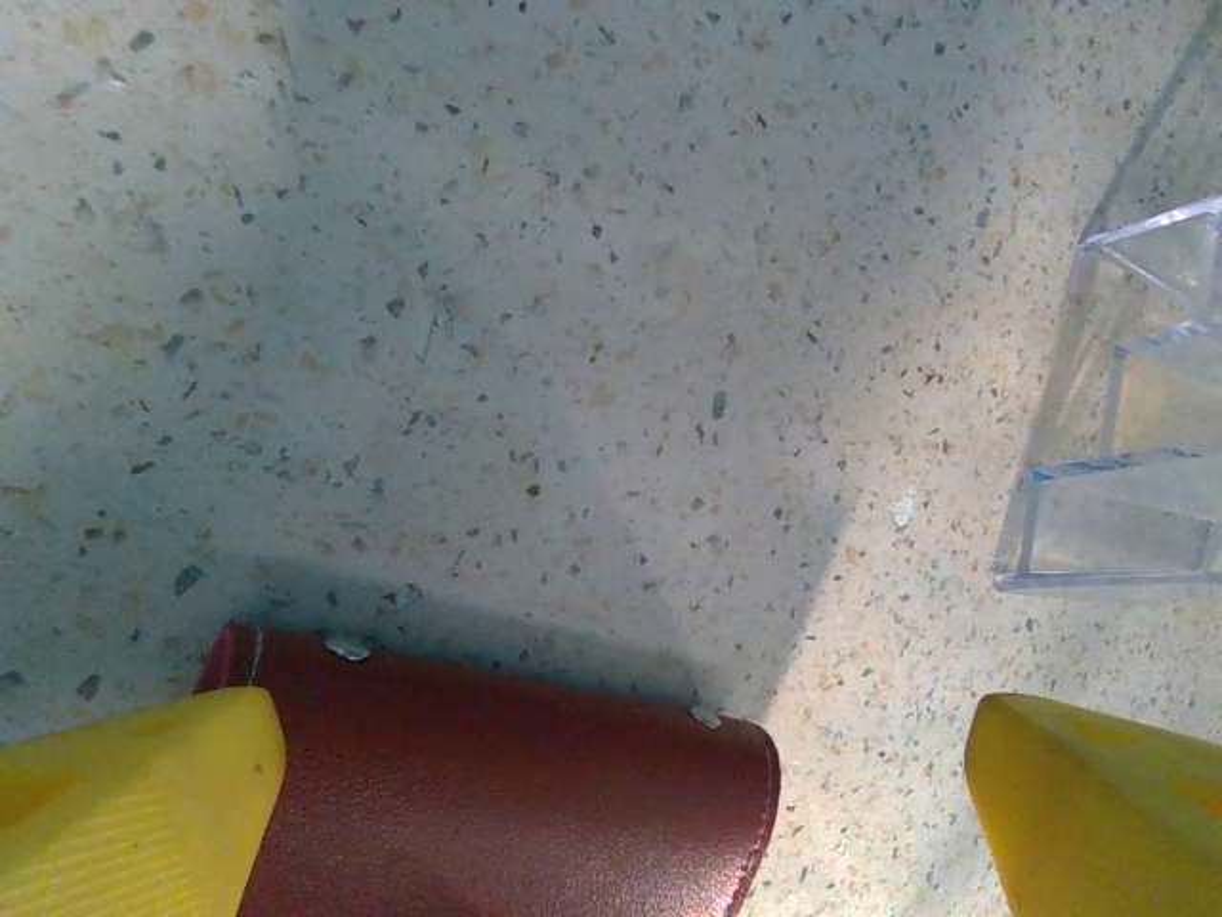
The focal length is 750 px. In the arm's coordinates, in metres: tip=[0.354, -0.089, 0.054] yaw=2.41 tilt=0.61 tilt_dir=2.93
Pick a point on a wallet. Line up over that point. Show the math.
Wallet: pixel (451, 791)
Where the gripper would land: (492, 615)
Offset right in the image ≈ -0.016 m
Offset up in the image ≈ -0.015 m
Image right, in the arm's axes = (cos(yaw), sin(yaw)) = (cos(2.41), sin(2.41)) = (-0.744, 0.668)
Image up, in the arm's axes = (-sin(yaw), cos(yaw)) = (-0.668, -0.744)
Move = offset right * image right + offset up * image up = -0.016 * (-0.744, 0.668) + (-0.015) * (-0.668, -0.744) = (0.022, 0.000) m
Goal = tip + move = (0.354, -0.089) + (0.022, 0.000) = (0.376, -0.089) m
Length of the move = sqrt(0.022^2 + 0.000^2) = 0.022 m
Lined up to begin with (within 0.02 m)? 0.022 >= 0.02, so no
